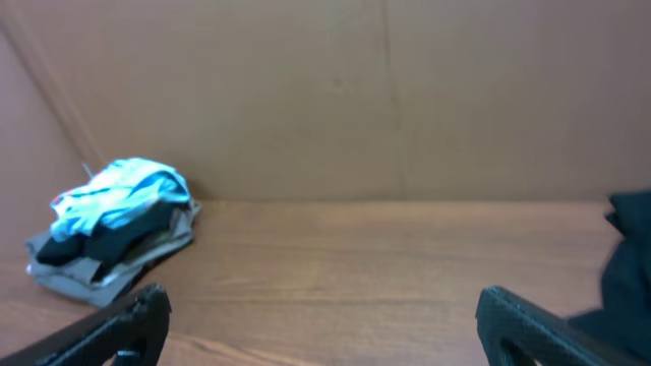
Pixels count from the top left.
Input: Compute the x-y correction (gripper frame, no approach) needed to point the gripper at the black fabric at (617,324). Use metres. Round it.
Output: 0.32 metres to the right / 0.22 metres down
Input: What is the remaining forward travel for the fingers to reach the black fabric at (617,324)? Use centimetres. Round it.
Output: 19 centimetres
